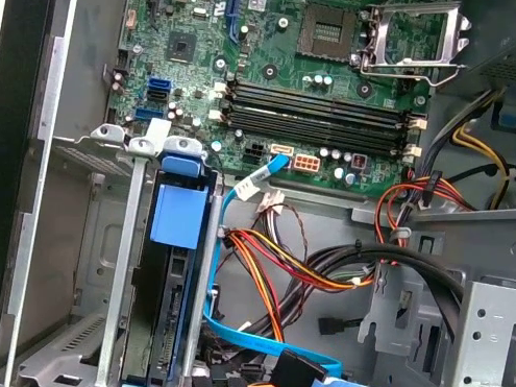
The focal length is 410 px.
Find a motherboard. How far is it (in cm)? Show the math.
Location: (246, 63)
Opposite edges: (120, 44), (430, 92)
Size in the image = √((430 − 120)² + (92 − 44)²) = 314 px
True size ≈ 24.6 cm
Distance = focal length × true size / size in the image = 410 × 24.6 / 314 = 32.1 cm
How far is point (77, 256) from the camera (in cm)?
33.0
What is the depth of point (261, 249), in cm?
26.8
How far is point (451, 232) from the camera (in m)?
0.258
